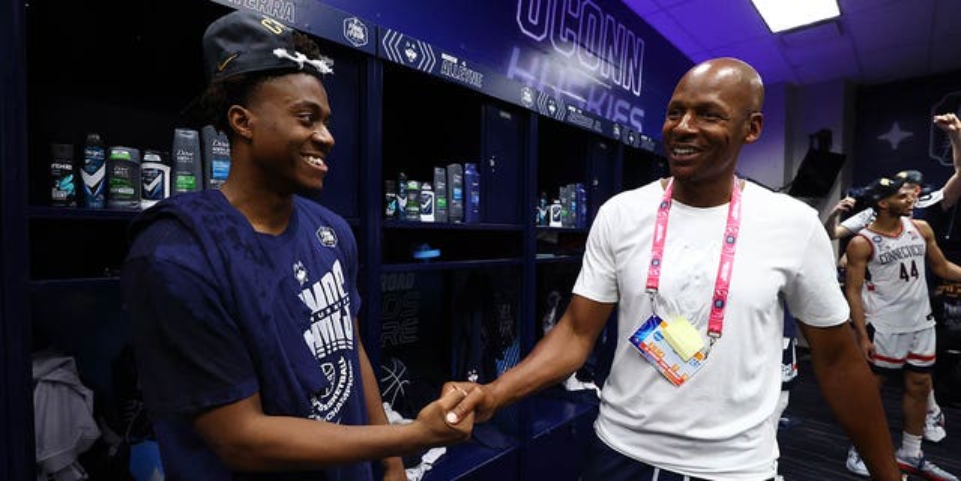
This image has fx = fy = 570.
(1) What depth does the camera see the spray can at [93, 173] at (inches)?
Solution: 49.3 inches
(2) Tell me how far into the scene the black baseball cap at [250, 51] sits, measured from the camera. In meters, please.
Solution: 1.051 meters
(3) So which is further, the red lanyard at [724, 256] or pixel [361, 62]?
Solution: pixel [361, 62]
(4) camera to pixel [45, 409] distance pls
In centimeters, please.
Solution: 132.6 centimeters
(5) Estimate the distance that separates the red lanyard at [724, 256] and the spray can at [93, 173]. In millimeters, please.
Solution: 1382 millimeters
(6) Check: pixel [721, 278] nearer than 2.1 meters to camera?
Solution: yes
